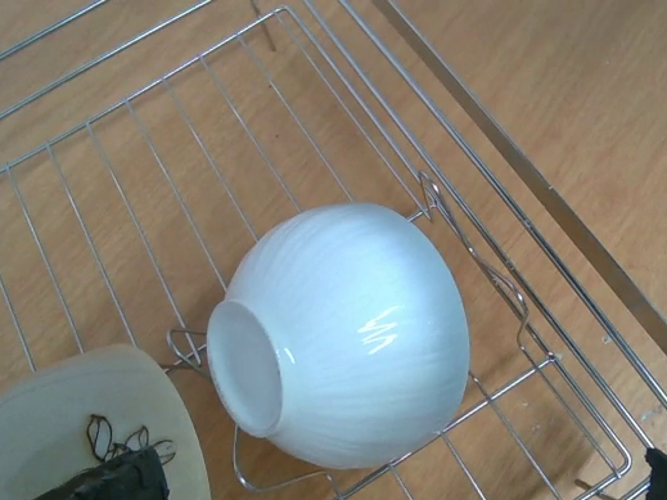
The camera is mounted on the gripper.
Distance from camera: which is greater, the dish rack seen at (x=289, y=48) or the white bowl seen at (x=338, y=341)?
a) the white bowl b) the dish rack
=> b
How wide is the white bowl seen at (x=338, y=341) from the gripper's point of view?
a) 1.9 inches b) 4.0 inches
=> b
